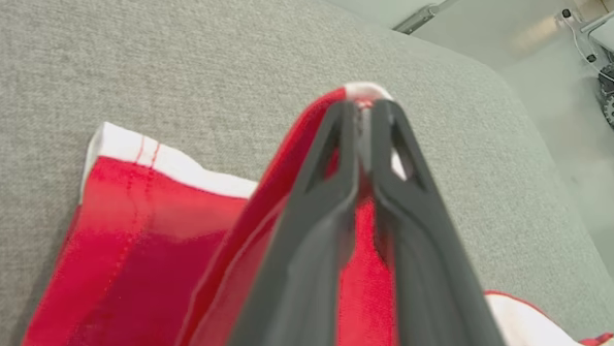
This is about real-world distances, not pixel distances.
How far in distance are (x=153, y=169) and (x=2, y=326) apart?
0.058 meters

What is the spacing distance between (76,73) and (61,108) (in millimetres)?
15

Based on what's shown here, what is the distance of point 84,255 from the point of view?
136mm

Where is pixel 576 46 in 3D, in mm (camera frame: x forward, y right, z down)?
(2728, 1557, -716)

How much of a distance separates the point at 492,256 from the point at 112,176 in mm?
225

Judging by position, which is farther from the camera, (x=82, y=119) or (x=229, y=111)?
(x=229, y=111)

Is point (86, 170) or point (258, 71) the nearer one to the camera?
point (86, 170)

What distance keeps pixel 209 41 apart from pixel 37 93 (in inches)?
3.14

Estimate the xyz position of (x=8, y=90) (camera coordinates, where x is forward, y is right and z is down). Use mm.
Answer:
(139, -80, -22)

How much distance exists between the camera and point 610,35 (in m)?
2.843

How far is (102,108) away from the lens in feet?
0.515

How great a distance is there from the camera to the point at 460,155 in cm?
32.7

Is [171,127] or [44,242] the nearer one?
[44,242]

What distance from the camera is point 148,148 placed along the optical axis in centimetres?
16.0

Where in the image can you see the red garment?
(121, 312)

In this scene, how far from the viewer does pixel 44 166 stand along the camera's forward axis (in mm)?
138

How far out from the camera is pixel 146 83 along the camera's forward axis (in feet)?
0.568

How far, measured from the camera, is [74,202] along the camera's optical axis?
0.140m
